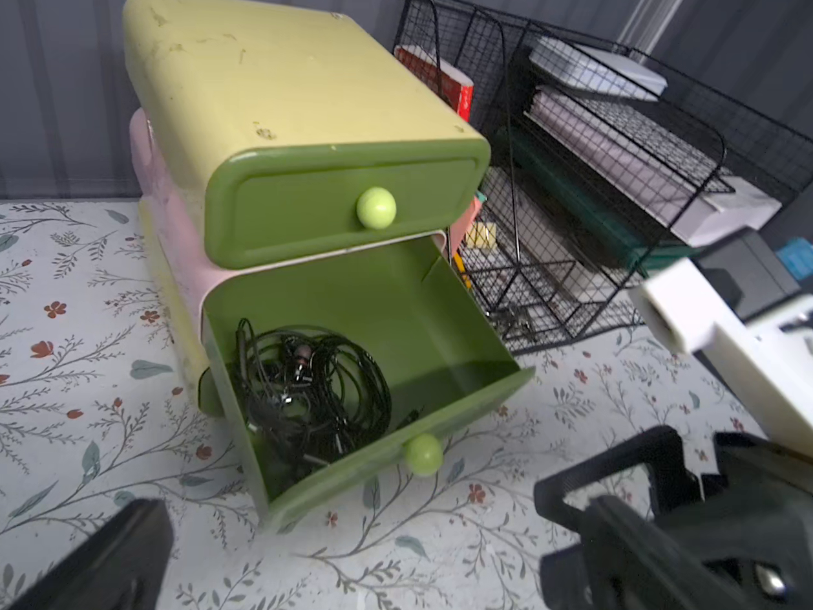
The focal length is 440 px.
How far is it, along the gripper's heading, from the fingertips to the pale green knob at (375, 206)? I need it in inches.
The pale green knob at (375, 206) is 7.3 in ahead.
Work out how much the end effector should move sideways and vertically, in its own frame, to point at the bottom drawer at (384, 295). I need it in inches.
To center the bottom drawer at (384, 295) on the tool axis, the gripper moves 0.5 in to the right and 3.8 in down.
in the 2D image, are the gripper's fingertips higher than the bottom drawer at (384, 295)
No.
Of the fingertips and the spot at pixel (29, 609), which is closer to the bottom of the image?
The spot at pixel (29, 609) is nearer the bottom of the image than the fingertips.
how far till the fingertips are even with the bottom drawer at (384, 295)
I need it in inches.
Approximately 10.2 in.
